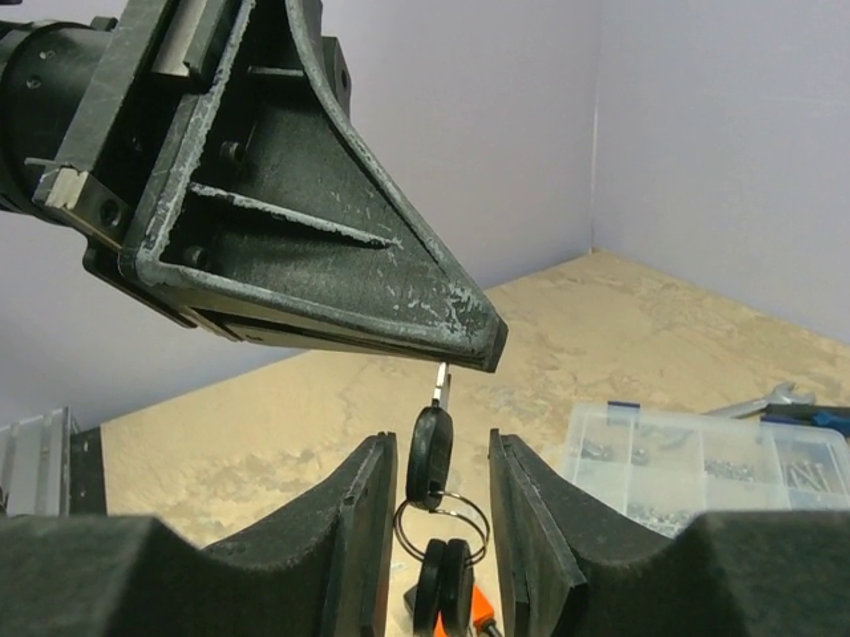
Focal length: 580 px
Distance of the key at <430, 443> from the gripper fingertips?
0.7 inches.
